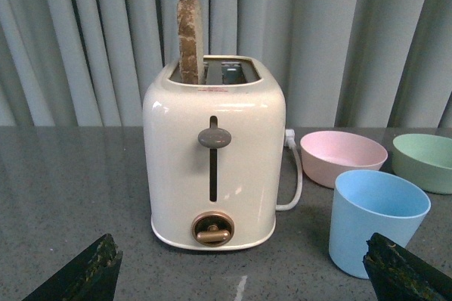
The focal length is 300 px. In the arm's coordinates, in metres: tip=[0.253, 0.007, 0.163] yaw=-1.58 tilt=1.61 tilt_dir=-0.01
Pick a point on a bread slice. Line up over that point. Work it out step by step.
Bread slice: at (189, 10)
Going straight down, the gripper lands: below the image
Gap right in the image: about -0.029 m
Gap up in the image: about 0.242 m
Image right, in the arm's axes = (cos(yaw), sin(yaw)) = (cos(-1.58), sin(-1.58)) = (-0.009, -1.000)
Image up, in the arm's axes = (-sin(yaw), cos(yaw)) = (1.000, -0.009)
Move = gap right * image right + gap up * image up = -0.029 * (-0.009, -1.000) + 0.242 * (1.000, -0.009) = (0.242, 0.027) m
Target = tip + move = (0.253, 0.007) + (0.242, 0.027) = (0.495, 0.034) m
Distance to move = sqrt(0.242^2 + 0.027^2) = 0.244 m
Lined up before the move (within 0.02 m)? 0.244 >= 0.02, so no
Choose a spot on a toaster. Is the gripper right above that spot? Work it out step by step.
Toaster: at (214, 134)
Going straight down, the gripper lands: below the image
Gap right in the image: about -0.005 m
Gap up in the image: about 0.127 m
Image right, in the arm's axes = (cos(yaw), sin(yaw)) = (cos(-1.58), sin(-1.58)) = (-0.009, -1.000)
Image up, in the arm's axes = (-sin(yaw), cos(yaw)) = (1.000, -0.009)
Move = gap right * image right + gap up * image up = -0.005 * (-0.009, -1.000) + 0.127 * (1.000, -0.009) = (0.127, 0.004) m
Target = tip + move = (0.253, 0.007) + (0.127, 0.004) = (0.380, 0.011) m
Distance to move = sqrt(0.127^2 + 0.004^2) = 0.127 m
Lined up (within 0.02 m)? 0.127 >= 0.02, so no
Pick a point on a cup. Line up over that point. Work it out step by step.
Cup: at (373, 200)
Going straight down, the gripper lands: below the image
Gap right in the image: about 0.159 m
Gap up in the image: about 0.175 m
Image right, in the arm's axes = (cos(yaw), sin(yaw)) = (cos(-1.58), sin(-1.58)) = (-0.009, -1.000)
Image up, in the arm's axes = (-sin(yaw), cos(yaw)) = (1.000, -0.009)
Move = gap right * image right + gap up * image up = 0.159 * (-0.009, -1.000) + 0.175 * (1.000, -0.009) = (0.174, -0.161) m
Target = tip + move = (0.253, 0.007) + (0.174, -0.161) = (0.427, -0.154) m
Distance to move = sqrt(0.174^2 + (-0.161)^2) = 0.237 m
Lined up before the move (within 0.02 m)? 0.237 >= 0.02, so no
